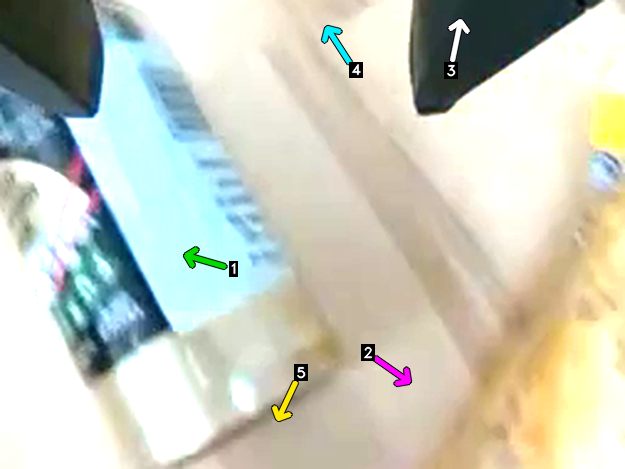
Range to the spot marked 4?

0.251 m

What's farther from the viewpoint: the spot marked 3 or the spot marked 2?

the spot marked 2

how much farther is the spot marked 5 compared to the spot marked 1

0.049 m

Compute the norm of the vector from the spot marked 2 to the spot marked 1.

0.083 m

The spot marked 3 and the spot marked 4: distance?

0.178 m

